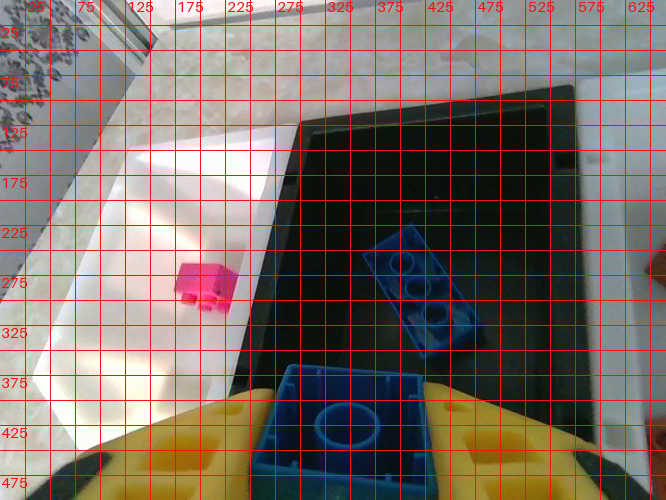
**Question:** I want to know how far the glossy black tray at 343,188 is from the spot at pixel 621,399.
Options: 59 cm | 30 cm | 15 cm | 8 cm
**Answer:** 15 cm

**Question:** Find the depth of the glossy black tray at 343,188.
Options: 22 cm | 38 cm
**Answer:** 22 cm

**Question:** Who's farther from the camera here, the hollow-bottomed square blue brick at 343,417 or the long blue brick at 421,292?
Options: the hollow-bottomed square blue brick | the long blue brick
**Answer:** the long blue brick

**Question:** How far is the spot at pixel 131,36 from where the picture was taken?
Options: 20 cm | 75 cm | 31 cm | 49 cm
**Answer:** 49 cm

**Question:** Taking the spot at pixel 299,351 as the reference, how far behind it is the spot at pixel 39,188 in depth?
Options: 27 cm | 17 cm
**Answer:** 27 cm

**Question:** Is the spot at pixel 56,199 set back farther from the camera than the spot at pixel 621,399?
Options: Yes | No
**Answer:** Yes

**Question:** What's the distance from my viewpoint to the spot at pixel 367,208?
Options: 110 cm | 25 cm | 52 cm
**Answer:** 25 cm

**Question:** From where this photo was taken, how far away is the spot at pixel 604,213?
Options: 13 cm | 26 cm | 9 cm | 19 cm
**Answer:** 13 cm

